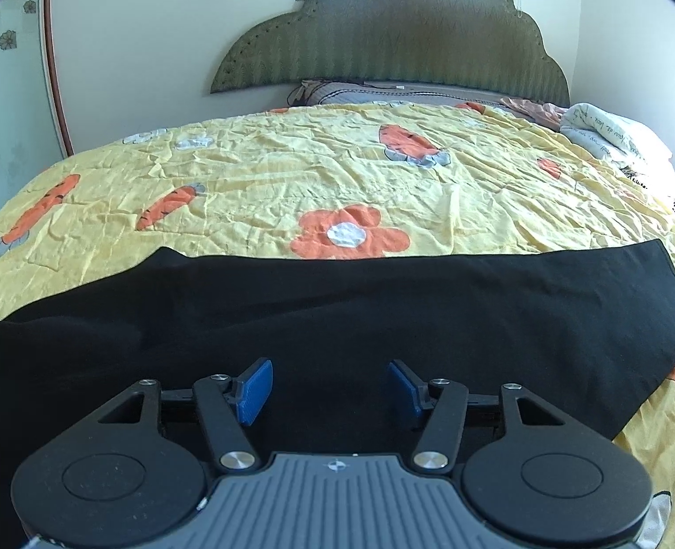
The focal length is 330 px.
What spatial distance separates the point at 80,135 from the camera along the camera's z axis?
1.064m

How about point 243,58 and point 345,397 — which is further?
point 243,58

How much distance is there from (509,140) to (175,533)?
0.708m

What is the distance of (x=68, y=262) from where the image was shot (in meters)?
0.246

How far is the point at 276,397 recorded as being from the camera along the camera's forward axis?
0.156m

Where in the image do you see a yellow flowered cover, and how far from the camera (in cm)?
(295, 169), 38.8 cm

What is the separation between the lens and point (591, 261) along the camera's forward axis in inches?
10.02

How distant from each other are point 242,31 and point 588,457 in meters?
1.515

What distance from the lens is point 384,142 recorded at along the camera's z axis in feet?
1.587

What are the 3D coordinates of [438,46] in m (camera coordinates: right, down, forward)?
(0.488, -1.105, 1.257)

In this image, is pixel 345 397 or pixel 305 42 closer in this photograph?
pixel 345 397

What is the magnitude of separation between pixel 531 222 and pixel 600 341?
167mm

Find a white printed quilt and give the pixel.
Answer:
[604,133]

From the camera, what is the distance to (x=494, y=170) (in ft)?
1.360

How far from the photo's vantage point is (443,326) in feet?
0.630

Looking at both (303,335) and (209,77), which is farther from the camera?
(209,77)

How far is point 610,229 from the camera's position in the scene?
31.4 cm

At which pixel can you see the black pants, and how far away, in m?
[322,319], 0.194 m

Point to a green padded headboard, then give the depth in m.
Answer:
(392, 50), 1.233 m

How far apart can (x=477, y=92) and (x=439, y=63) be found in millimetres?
273

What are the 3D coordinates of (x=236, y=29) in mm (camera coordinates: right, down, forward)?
(-412, -1019, 1032)
